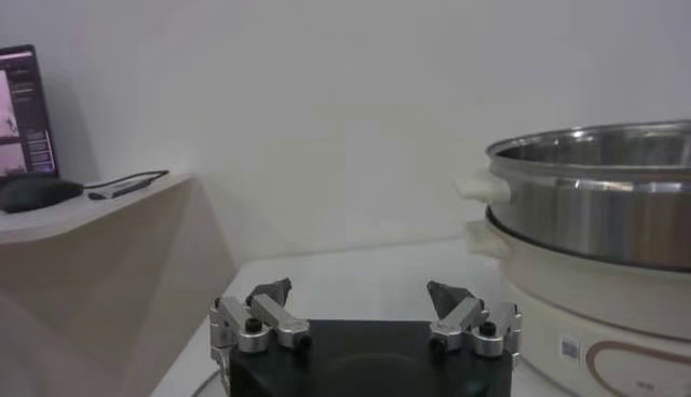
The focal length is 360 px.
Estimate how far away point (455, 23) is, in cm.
63.4
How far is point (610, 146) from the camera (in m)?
0.45
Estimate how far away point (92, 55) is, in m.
0.69
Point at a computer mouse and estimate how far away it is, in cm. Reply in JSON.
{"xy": [35, 192], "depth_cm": 49.6}
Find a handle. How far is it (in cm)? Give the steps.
Pixel: (483, 188)
Edges: (456, 186), (509, 186)
Size in pixels = 509 - 456 = 53 px
True size ≈ 5.1 cm
Distance = focal length × true size / size in pixels = 360 × 5.1 / 53 = 34.6 cm
